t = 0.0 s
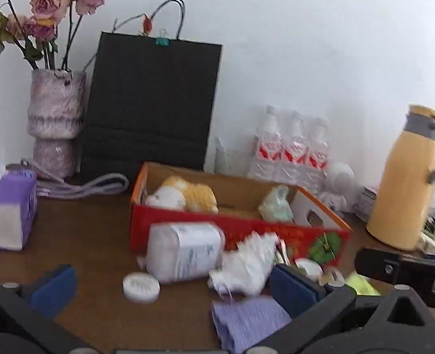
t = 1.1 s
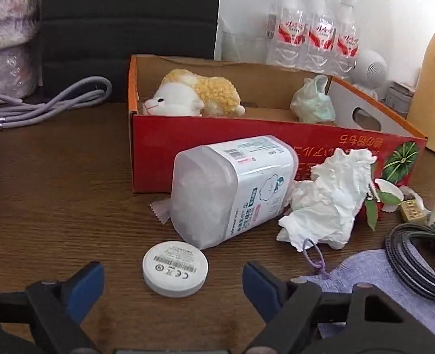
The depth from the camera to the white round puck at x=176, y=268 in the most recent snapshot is 17.7 cm.
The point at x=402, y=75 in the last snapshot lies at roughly 61.7 cm from the camera.
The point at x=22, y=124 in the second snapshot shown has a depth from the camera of 32.2 cm.
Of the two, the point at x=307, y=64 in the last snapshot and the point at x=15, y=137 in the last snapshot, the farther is the point at x=307, y=64 in the last snapshot.
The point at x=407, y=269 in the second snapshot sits 19.8 cm from the camera.
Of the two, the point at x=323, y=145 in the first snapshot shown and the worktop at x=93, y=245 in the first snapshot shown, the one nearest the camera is the worktop at x=93, y=245 in the first snapshot shown.
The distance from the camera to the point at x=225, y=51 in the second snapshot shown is 49.0 cm.
